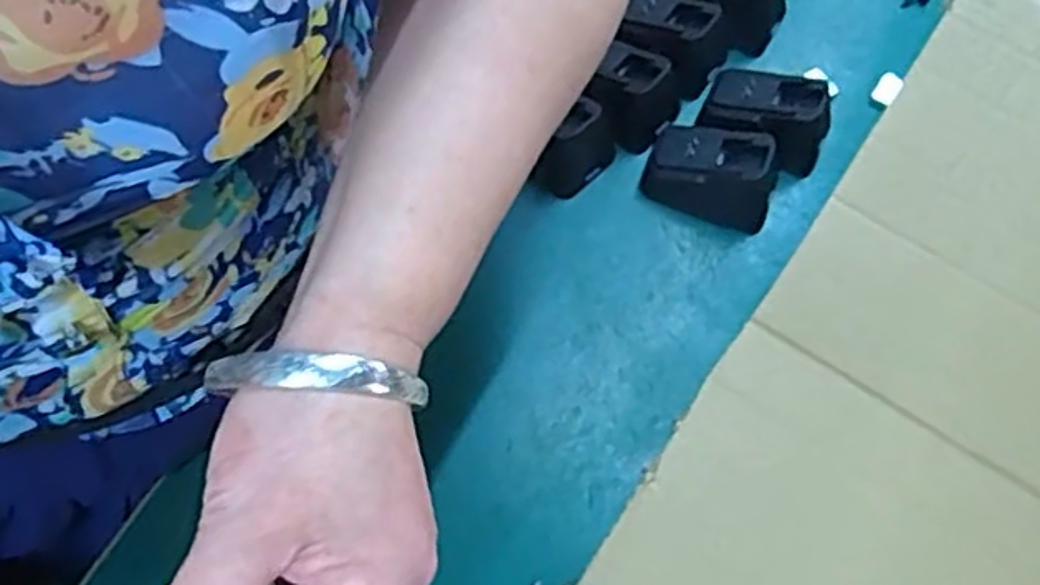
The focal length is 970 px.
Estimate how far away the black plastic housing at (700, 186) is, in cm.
51.5
